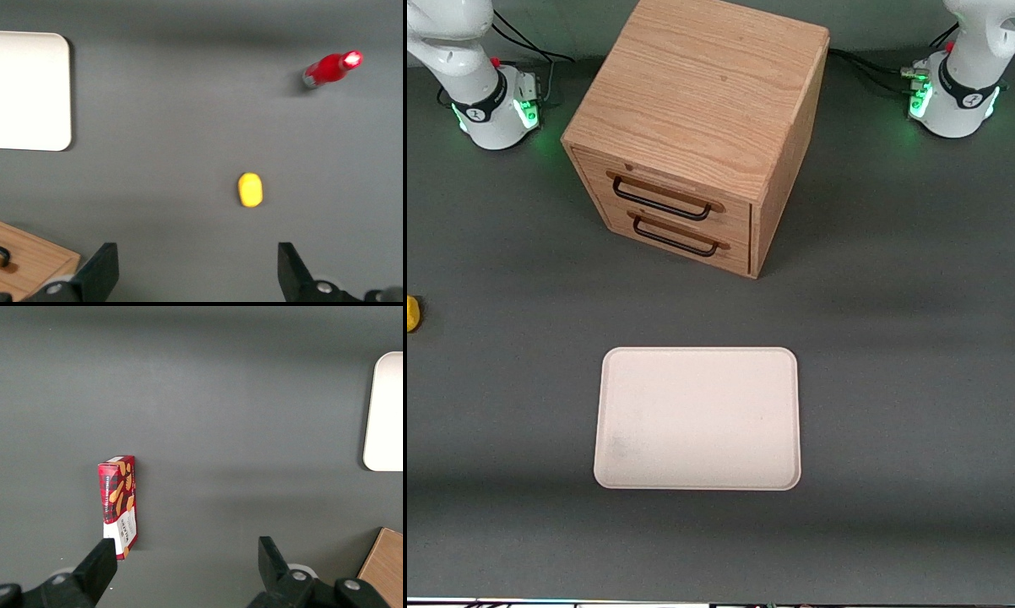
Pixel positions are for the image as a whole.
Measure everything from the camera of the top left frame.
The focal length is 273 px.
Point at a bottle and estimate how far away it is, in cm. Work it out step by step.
Location: (326, 69)
Edges: (327, 56), (338, 80)
Apparent span = √((338 − 327)² + (80 − 56)²) = 26 px
True span ≈ 4.7 cm
Distance from the camera = focal length × true span / apparent span = 273 × 4.7 / 26 = 49.4 cm
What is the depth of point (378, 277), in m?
0.67
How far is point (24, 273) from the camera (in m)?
0.55
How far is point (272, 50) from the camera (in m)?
0.60
